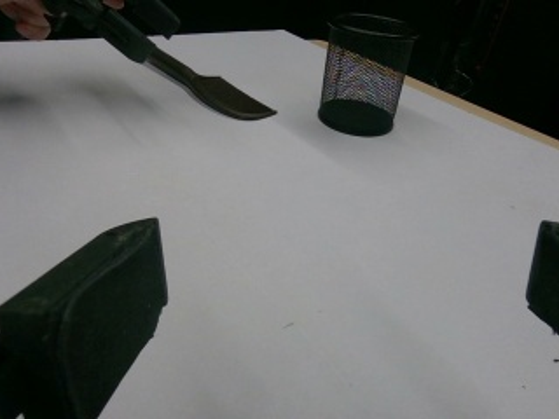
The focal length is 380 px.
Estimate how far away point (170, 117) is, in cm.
36.5
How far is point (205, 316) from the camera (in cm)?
19.2
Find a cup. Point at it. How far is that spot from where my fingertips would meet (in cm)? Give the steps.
Where the fingertips would meet: at (343, 231), depth ≈ 11.2 cm
Cup: at (372, 39), depth ≈ 32.8 cm
Forward = object depth - fingertip depth = 32.8 - 11.2 = 21.6 cm
Right of the fingertips ≈ 4.2 cm
Down from the fingertips ≈ -15.4 cm
Distance = √(forward² + right² + down²) = √(21.6² + 4.2² + (-15.4)²) = 26.9 cm
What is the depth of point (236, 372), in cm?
17.0
